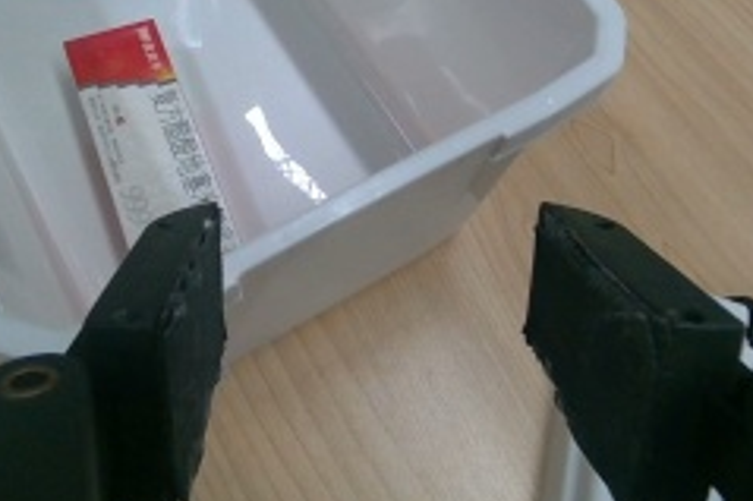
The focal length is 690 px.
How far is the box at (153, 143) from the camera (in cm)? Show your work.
True size ≈ 3.9 cm
Edge pixels: (103, 161), (198, 128)
Size in the image = √((198 − 103)² + (161 − 128)²) = 101 px
Distance = focal length × true size / size in the image = 690 × 3.9 / 101 = 26.6 cm
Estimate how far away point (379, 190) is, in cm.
15.6
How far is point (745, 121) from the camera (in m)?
0.330
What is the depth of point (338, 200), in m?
0.154
